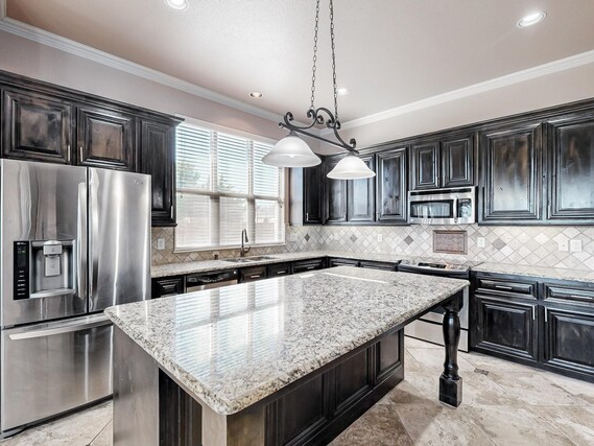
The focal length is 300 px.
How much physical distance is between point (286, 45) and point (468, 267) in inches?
114

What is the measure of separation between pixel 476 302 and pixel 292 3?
328cm

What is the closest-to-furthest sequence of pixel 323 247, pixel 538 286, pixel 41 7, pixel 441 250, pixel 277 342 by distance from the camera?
pixel 277 342
pixel 41 7
pixel 538 286
pixel 441 250
pixel 323 247

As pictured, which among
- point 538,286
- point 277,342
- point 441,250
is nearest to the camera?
point 277,342

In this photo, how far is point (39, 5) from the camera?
229 centimetres

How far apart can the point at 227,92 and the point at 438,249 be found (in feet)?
11.2

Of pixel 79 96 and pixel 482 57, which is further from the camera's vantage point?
pixel 482 57

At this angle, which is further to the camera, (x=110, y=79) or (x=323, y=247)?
(x=323, y=247)

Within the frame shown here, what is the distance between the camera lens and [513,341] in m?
3.00

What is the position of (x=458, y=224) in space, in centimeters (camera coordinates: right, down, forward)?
(190, 1, 358)

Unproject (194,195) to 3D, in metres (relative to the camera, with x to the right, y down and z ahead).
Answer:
(-1.28, -0.34, 3.76)

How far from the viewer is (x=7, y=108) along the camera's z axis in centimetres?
221

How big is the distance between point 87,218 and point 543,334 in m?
4.07

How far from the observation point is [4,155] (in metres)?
2.20

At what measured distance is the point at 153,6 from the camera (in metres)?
2.27

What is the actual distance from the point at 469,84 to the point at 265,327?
380 cm

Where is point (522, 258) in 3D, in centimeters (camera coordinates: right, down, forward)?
(249, 39, 337)

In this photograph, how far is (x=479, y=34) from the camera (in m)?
2.63

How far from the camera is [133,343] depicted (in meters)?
1.40

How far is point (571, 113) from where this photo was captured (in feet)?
9.33

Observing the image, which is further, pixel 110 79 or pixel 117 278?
pixel 110 79

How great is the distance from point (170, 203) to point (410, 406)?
9.38 feet

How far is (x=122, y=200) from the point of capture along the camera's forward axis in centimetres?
246
